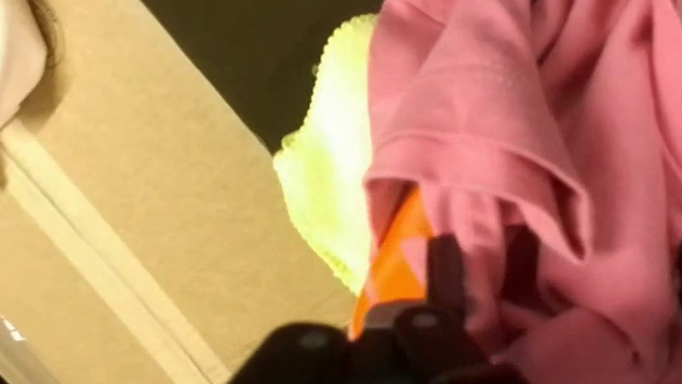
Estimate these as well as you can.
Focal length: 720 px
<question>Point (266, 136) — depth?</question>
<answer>Point (266, 136) sits about 0.364 m away.</answer>
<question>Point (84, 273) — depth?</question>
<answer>Point (84, 273) sits about 0.507 m away.</answer>
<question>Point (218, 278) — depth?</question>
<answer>Point (218, 278) sits about 0.431 m away.</answer>
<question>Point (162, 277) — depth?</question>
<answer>Point (162, 277) sits about 0.459 m away.</answer>
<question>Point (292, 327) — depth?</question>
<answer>Point (292, 327) sits about 0.121 m away.</answer>
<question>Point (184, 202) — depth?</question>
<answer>Point (184, 202) sits about 0.413 m away.</answer>
